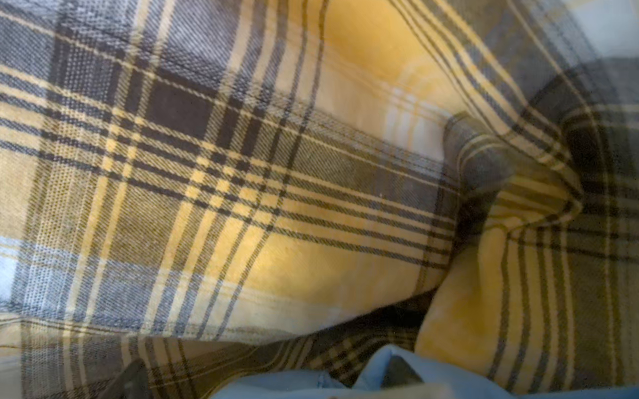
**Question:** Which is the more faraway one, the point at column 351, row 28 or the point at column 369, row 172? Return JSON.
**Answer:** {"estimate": "point at column 369, row 172"}

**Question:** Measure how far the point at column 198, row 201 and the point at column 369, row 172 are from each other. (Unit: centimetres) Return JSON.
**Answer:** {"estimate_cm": 9.0}

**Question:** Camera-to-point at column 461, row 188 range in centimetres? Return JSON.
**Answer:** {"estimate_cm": 22.5}

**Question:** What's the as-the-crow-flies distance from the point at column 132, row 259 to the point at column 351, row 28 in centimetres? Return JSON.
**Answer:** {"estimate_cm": 14.1}

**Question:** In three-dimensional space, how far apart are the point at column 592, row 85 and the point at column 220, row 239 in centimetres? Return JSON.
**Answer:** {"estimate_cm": 17.1}

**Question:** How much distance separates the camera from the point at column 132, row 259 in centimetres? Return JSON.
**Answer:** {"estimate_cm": 14.1}

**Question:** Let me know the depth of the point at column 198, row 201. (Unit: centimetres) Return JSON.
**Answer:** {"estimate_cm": 14.1}

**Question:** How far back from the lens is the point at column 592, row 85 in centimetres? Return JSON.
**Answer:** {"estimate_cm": 16.1}

